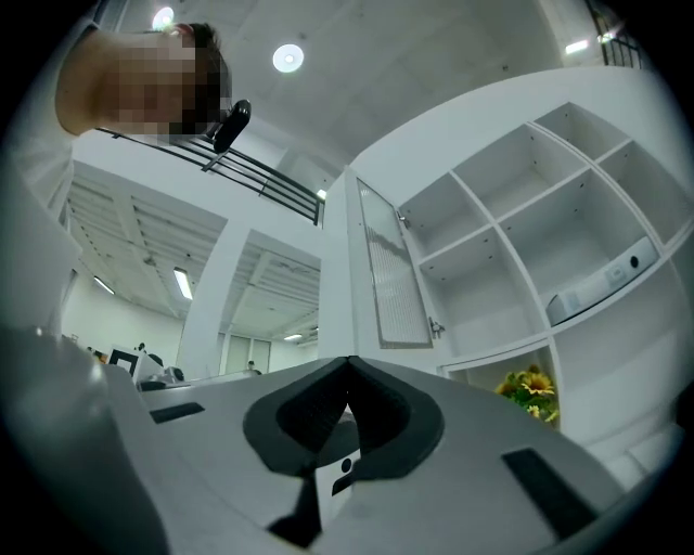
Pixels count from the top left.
The camera depth at the spot at pixel (345, 299) is 1.183 m.
Seen from the camera, the spot at pixel (241, 181) lies at a depth of 1.566 m.
The spot at pixel (267, 209) has a depth from the camera of 1.487 m.
